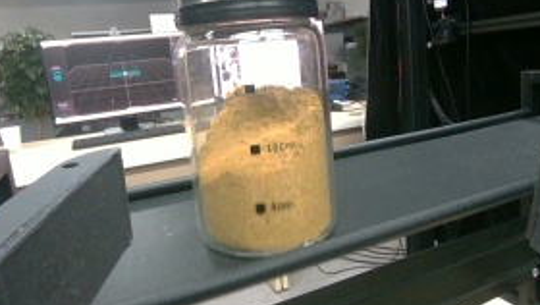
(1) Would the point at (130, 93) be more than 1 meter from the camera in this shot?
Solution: Yes.
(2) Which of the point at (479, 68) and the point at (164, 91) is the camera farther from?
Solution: point at (164, 91)
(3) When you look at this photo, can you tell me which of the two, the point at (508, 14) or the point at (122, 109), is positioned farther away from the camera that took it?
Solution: point at (122, 109)
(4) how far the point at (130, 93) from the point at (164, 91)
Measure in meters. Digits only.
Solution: 0.14
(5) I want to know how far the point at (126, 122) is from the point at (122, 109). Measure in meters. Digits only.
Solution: 0.06
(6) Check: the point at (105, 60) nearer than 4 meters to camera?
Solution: Yes.
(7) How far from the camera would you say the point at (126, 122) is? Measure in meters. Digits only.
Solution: 1.81
